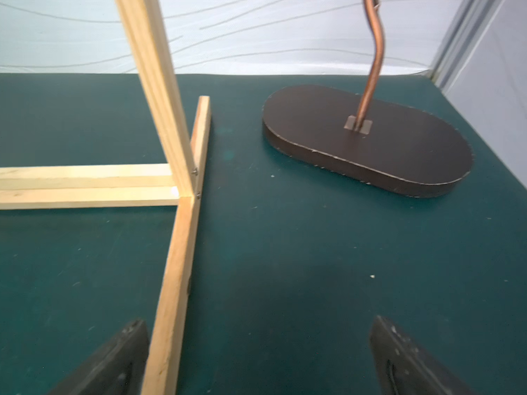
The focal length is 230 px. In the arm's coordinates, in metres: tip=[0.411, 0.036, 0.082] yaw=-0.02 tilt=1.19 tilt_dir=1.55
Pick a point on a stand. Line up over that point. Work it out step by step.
Stand: at (366, 142)
Where the gripper would land: (253, 367)
Gap right in the picture ≈ 0.119 m
Gap up in the picture ≈ 0.187 m
Picture right, in the arm's axes = (cos(yaw), sin(yaw)) = (cos(-0.02), sin(-0.02)) = (1.000, -0.020)
Picture up, in the arm's axes = (-sin(yaw), cos(yaw)) = (0.020, 1.000)
Move = gap right × picture right + gap up × picture up = 0.119 × (1.000, -0.020) + 0.187 × (0.020, 1.000) = (0.123, 0.185) m
New position = tip + move = (0.411, 0.036) + (0.123, 0.185) = (0.534, 0.221) m
Length of the move = √(0.123² + 0.185²) = 0.222 m
Lined up already (within 0.02 m)? 0.222 ≥ 0.02, so no
